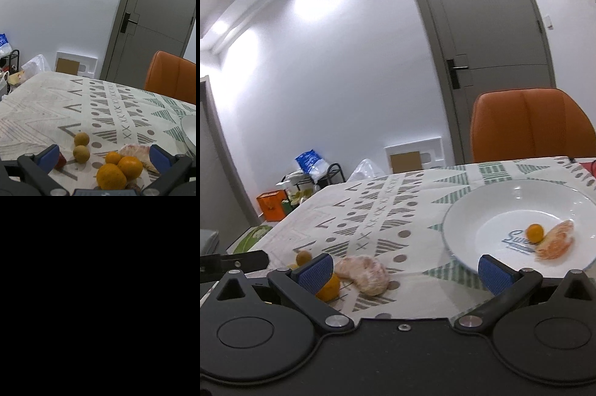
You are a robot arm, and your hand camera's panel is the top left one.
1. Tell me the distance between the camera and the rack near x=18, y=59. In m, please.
1.67
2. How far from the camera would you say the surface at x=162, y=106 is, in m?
0.48
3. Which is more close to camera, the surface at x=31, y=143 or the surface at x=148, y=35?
surface at x=31, y=143
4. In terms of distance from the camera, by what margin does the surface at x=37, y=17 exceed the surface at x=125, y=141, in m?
1.20
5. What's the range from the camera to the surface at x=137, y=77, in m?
1.79
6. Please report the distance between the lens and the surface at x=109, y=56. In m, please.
1.70
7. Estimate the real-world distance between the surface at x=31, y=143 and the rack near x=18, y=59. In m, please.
1.75
